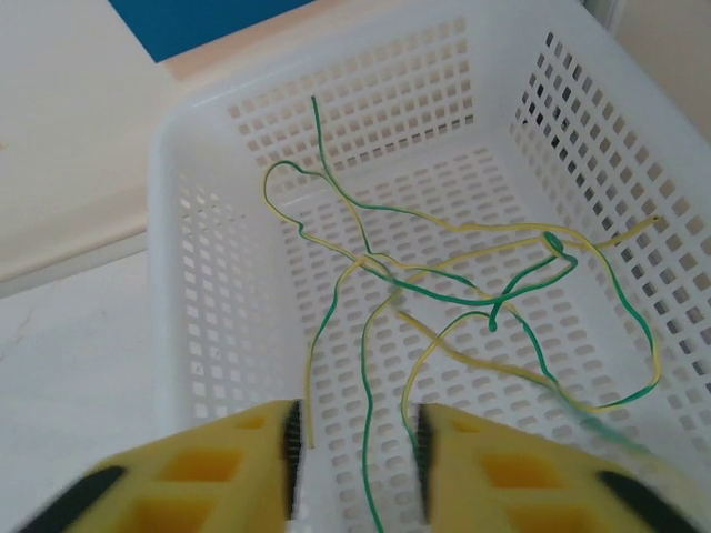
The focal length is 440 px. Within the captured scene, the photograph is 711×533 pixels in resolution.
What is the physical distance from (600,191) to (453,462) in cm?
23.1

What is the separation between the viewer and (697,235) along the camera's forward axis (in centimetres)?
18.7

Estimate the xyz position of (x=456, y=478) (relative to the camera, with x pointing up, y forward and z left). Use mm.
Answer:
(-31, 63, -15)

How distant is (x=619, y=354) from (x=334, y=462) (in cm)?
17.7

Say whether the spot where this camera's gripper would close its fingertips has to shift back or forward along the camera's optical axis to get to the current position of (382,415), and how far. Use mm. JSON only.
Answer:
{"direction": "forward", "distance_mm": 172}

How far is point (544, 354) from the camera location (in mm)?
259

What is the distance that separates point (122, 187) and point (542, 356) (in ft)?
1.101

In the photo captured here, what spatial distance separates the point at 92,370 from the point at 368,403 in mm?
221

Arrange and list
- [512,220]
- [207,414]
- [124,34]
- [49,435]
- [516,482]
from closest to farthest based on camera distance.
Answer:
[516,482]
[207,414]
[124,34]
[512,220]
[49,435]

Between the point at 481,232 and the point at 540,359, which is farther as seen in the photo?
the point at 481,232

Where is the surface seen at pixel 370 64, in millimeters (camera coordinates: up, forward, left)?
(131, 281, -11)

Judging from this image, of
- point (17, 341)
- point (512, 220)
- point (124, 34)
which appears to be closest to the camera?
point (124, 34)

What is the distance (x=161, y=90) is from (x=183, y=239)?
0.113 m

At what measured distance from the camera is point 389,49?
27.7cm

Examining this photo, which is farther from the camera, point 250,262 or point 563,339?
point 250,262

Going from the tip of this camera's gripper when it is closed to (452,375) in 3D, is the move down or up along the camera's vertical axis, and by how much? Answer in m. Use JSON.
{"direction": "down", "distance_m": 0.033}

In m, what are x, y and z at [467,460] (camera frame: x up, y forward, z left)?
(-0.030, 0.068, -0.018)

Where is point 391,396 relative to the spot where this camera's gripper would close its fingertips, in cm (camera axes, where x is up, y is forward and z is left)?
(-4.7, 17.6, -2.2)

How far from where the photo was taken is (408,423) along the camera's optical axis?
25.9 centimetres

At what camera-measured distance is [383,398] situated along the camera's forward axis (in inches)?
10.65

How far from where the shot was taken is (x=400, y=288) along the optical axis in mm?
296

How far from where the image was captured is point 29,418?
1.084ft

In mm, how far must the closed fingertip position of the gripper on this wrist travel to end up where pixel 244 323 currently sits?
182

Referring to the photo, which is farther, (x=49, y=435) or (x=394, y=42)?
(x=49, y=435)

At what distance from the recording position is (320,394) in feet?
0.920

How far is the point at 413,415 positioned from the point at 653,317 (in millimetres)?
143

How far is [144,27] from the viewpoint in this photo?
25.0cm
